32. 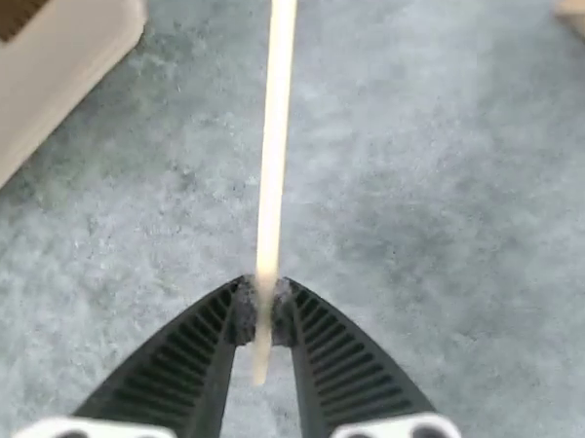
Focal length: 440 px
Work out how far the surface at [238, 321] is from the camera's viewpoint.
Roughly 11.6 cm.
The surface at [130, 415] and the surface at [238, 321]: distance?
About 4.0 cm.
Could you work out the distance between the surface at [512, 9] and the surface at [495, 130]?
Straight line: 5.7 cm.
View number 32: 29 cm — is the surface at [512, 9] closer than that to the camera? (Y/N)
Y
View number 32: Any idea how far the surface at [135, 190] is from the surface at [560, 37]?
Straight line: 21.1 cm.
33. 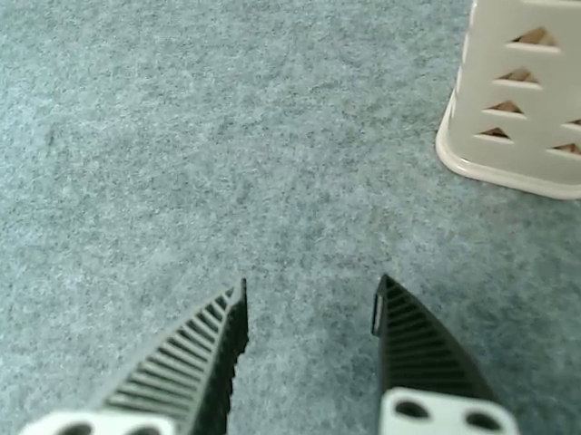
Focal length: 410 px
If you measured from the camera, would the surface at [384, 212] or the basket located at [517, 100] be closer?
The closer one is the basket located at [517, 100].
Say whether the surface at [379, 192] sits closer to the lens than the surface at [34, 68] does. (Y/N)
Y
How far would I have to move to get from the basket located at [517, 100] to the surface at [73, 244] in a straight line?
I get 17.7 cm.
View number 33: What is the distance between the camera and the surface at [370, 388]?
14.2 cm from the camera.
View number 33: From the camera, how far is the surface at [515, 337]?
Roughly 14.0 cm from the viewpoint.
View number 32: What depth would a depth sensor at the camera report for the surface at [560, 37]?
It's about 21.2 cm away.
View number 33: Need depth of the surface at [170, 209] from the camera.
It's 17.9 cm away.
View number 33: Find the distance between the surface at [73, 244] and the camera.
It's 18.2 cm away.
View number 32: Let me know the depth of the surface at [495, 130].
Looks like 20.9 cm.
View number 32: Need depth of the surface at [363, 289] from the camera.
It's roughly 20.4 cm from the lens.
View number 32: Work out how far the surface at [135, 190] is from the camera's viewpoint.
Roughly 19.4 cm.
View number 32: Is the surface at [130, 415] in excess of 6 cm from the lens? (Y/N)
Y
